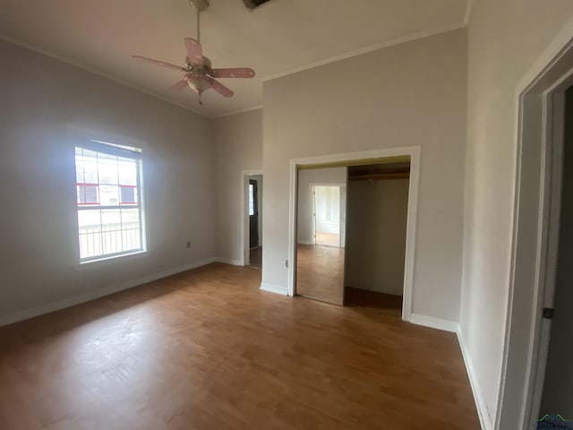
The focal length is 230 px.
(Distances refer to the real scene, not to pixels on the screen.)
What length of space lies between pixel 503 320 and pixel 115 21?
398 centimetres

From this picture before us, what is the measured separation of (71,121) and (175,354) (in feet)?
10.6

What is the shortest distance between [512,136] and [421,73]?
1.78m

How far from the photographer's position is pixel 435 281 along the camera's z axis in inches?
102

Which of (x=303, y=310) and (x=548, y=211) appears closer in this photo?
(x=548, y=211)

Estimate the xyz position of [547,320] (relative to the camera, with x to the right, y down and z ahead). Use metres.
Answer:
(1.25, 0.51, 1.11)

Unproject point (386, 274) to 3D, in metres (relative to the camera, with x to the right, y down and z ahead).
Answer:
(1.50, 0.89, 3.48)

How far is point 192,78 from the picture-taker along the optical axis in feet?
7.05

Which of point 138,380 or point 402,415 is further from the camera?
point 138,380

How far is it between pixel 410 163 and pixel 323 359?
2298 millimetres

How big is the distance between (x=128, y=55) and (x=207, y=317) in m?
3.43

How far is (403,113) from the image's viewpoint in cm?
264

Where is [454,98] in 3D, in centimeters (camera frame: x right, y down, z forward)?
(174, -121, 240)

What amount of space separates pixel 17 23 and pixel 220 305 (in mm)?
3747

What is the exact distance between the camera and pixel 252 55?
295cm

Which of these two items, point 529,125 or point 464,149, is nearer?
point 529,125

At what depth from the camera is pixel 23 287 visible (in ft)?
8.96

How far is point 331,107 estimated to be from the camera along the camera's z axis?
9.97 feet

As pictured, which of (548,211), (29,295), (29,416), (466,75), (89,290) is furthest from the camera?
(89,290)

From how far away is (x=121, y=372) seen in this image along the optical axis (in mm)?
1917

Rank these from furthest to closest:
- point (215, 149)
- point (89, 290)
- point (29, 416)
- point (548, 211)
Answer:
point (215, 149)
point (89, 290)
point (29, 416)
point (548, 211)

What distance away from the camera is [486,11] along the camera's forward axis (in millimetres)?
1710

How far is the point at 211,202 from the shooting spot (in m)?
5.24
